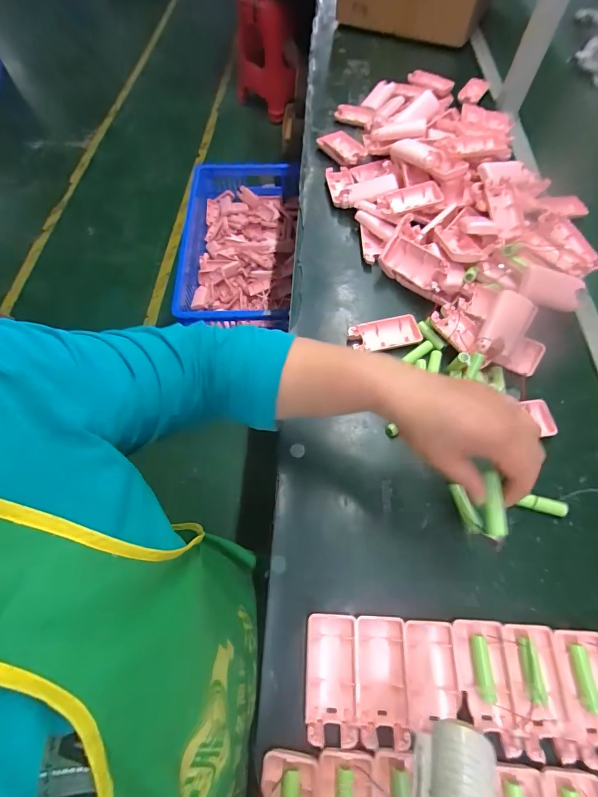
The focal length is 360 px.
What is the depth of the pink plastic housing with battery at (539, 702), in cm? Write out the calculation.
Opposite edges: (514, 624), (543, 762)
True span ≈ 12.4 cm
Span in the image = √((543 - 514)² + (762 - 624)²) = 141 px
Depth = focal length × true span / span in the image = 360 × 12.4 / 141 = 31.7 cm
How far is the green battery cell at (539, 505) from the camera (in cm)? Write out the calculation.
Opposite edges: (521, 499), (568, 512)
True span ≈ 5.3 cm
Span in the image = √((568 - 521)² + (512 - 499)²) = 49 px
Depth = focal length × true span / span in the image = 360 × 5.3 / 49 = 38.9 cm
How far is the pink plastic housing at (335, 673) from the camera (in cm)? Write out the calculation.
Opposite edges: (322, 613), (322, 748)
True span ≈ 12.3 cm
Span in the image = 748 - 613 = 135 px
Depth = focal length × true span / span in the image = 360 × 12.3 / 135 = 32.8 cm
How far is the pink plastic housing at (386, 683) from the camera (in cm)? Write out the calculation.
Opposite edges: (366, 616), (376, 749)
True span ≈ 12.1 cm
Span in the image = √((376 - 366)² + (749 - 616)²) = 133 px
Depth = focal length × true span / span in the image = 360 × 12.1 / 133 = 32.8 cm
